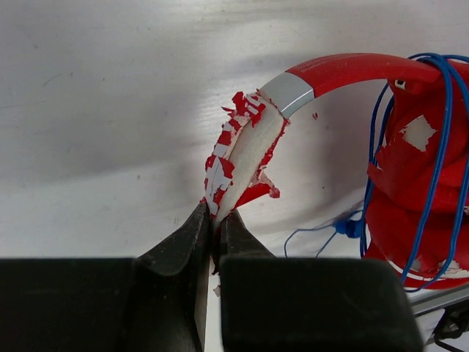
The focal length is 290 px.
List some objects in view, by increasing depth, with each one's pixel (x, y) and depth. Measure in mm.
- blue cord: [440, 61]; 120 mm
- blue cord: [346, 226]; 257 mm

